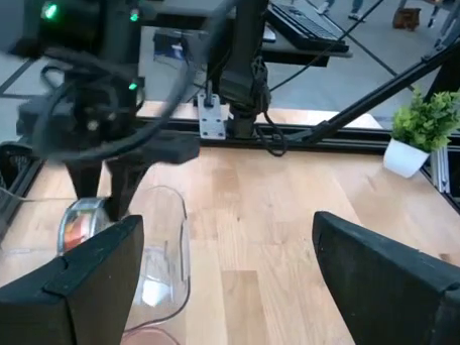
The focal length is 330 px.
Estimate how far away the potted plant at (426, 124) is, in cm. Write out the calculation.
Actual size ≈ 9.0 cm
Edges: (409, 105), (444, 145)
Apparent size = sqrt((444 - 409)^2 + (145 - 105)^2) = 53 px
Depth = focal length * actual size / apparent size = 330 * 9.0 / 53 = 56.0 cm
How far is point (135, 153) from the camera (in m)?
0.28
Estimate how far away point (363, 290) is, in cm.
7.9
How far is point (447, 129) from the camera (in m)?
0.55
